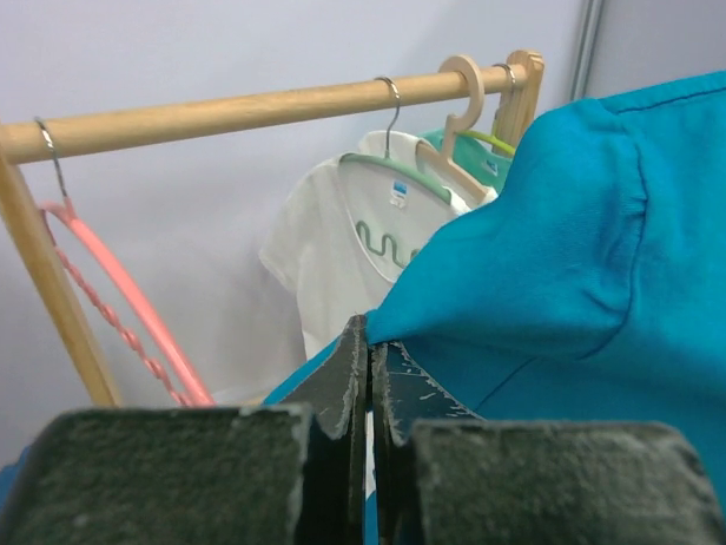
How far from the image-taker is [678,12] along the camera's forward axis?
724 millimetres

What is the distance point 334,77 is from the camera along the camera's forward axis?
2.314 feet

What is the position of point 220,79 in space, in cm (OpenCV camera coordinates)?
(-19.8, -26.8, 63.8)

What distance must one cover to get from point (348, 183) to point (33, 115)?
1.301 feet

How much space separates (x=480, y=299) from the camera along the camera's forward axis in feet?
0.440

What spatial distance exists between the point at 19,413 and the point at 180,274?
12.77 inches

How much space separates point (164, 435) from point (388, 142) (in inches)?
25.19

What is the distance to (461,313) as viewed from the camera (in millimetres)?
132

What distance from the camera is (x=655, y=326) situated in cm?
14.3

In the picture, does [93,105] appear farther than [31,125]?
Yes

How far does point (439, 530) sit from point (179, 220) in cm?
73.5

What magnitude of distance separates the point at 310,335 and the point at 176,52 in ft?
1.413

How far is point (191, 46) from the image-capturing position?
605 mm

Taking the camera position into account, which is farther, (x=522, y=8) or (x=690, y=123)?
(x=522, y=8)

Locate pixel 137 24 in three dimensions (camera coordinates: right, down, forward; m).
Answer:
(-0.281, -0.308, 0.568)

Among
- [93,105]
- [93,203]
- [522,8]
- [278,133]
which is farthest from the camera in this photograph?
[522,8]

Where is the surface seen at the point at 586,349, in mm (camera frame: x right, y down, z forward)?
(73, 25, 148)

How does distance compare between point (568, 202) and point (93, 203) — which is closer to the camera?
point (568, 202)

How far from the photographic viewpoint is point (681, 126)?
0.494ft

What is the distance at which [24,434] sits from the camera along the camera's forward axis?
73.4 cm

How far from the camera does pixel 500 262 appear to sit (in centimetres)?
13.7

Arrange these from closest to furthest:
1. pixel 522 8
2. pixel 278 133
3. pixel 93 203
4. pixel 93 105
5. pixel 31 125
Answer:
pixel 31 125 → pixel 93 105 → pixel 93 203 → pixel 278 133 → pixel 522 8

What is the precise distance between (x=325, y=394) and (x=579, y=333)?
94 mm
